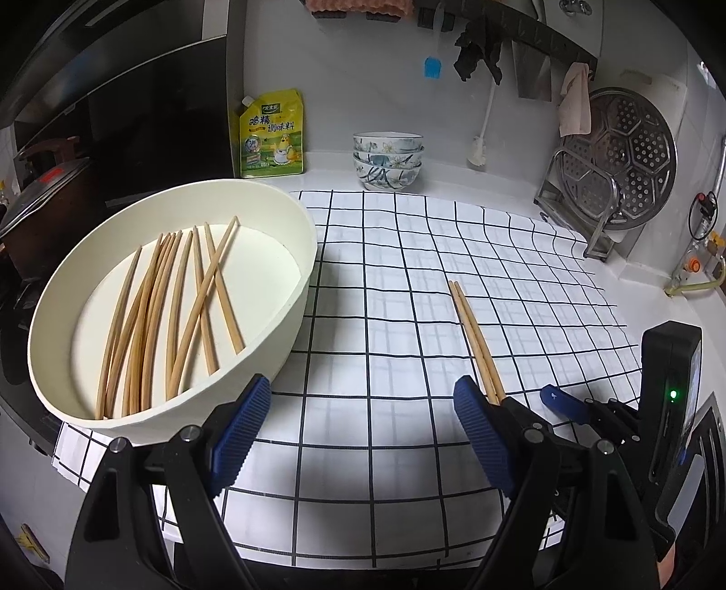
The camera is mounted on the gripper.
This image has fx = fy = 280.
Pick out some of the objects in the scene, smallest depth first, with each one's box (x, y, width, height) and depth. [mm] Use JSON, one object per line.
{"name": "wooden chopstick", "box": [127, 234, 44, 180], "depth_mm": 156}
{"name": "wooden chopstick", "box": [169, 216, 70, 182], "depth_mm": 159}
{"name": "white checkered tablecloth", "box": [53, 191, 587, 378], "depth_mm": 167}
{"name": "wooden chopstick", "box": [192, 226, 27, 149], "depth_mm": 173}
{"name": "wooden chopstick", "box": [165, 231, 28, 169], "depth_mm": 189}
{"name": "wooden chopstick", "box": [204, 222, 41, 132], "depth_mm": 191}
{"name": "wooden chopstick", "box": [448, 280, 52, 125], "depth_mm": 213}
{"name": "wooden chopstick", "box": [141, 231, 41, 180], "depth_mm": 216}
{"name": "wooden chopstick", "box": [454, 281, 52, 120], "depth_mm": 223}
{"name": "patterned ceramic bowl", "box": [353, 132, 70, 22], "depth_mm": 362}
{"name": "patterned ceramic bowl", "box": [353, 148, 70, 21], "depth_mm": 389}
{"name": "patterned ceramic bowl", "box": [353, 157, 69, 34], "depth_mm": 407}
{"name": "yellow seasoning bag", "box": [240, 89, 63, 89], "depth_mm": 432}
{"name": "metal rack stand", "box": [534, 146, 85, 115], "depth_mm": 532}

